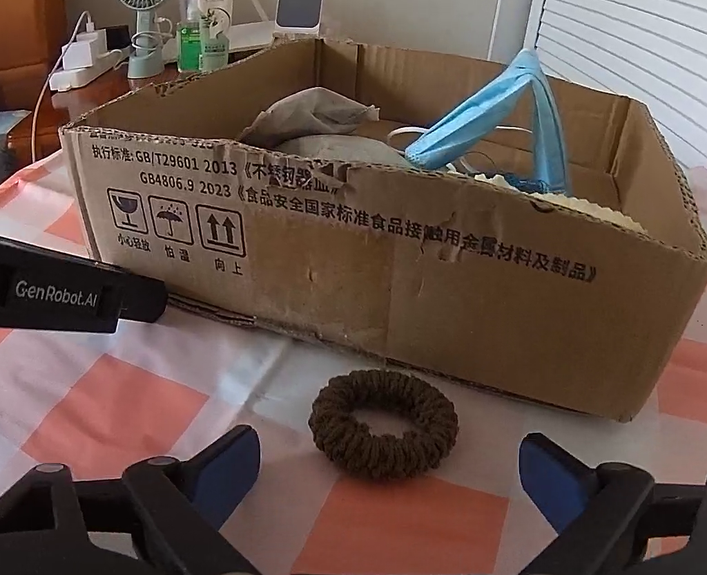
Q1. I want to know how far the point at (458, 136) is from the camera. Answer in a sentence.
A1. The depth of the point at (458, 136) is 0.258 meters.

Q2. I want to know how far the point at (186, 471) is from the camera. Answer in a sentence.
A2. The depth of the point at (186, 471) is 0.097 meters.

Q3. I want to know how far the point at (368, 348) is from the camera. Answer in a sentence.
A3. The depth of the point at (368, 348) is 0.194 meters.

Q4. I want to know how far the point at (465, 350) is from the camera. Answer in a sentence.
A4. The depth of the point at (465, 350) is 0.176 meters.

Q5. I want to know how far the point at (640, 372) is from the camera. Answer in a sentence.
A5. The depth of the point at (640, 372) is 0.153 meters.

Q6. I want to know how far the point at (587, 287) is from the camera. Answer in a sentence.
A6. The depth of the point at (587, 287) is 0.144 meters.

